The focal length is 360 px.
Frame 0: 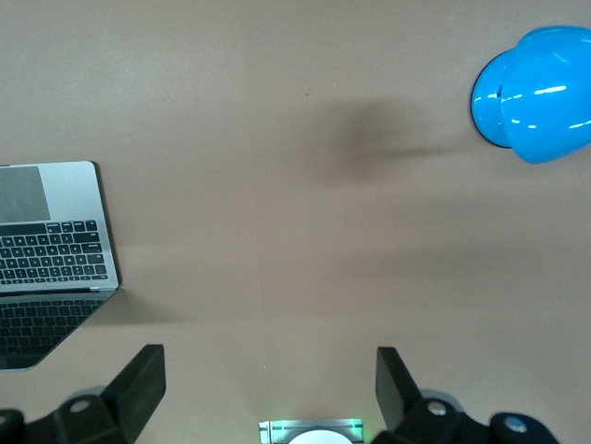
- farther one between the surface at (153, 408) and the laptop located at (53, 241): laptop located at (53, 241)
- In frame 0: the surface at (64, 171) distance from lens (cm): 54.7
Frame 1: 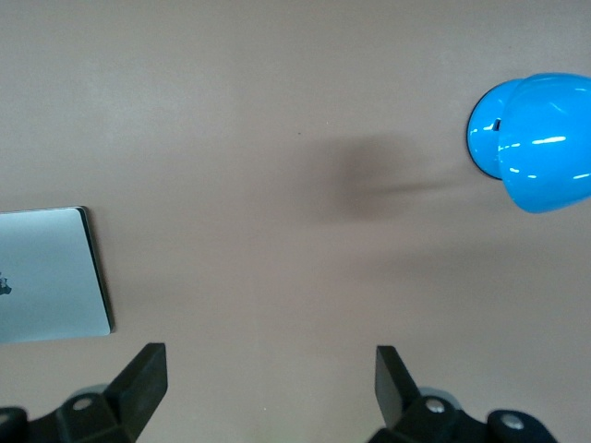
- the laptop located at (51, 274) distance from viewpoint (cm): 54.9
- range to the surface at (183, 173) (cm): 52.5
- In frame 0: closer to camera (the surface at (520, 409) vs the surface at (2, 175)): surface at (2, 175)
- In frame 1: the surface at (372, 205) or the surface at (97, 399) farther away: surface at (372, 205)
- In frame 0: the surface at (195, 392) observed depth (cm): 65.8
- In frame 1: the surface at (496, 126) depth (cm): 49.5
